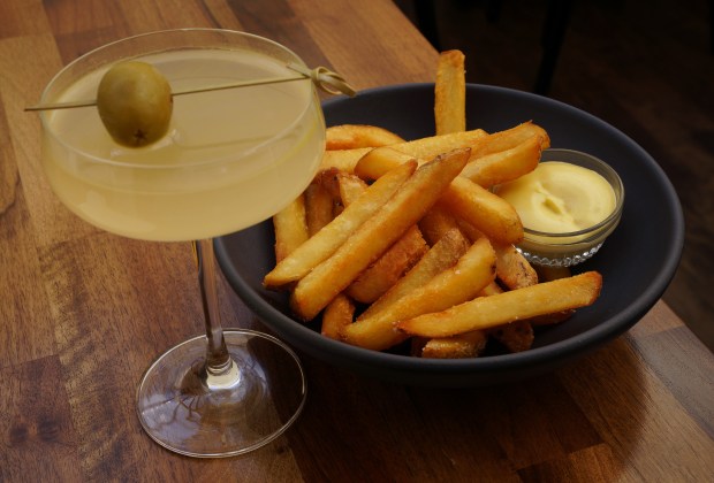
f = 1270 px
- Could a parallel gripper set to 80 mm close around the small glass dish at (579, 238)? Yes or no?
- Yes.
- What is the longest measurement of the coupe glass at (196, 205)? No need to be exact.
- 153 mm.
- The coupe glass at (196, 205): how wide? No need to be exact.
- 83 mm.
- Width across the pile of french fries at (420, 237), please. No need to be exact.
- 129 mm.
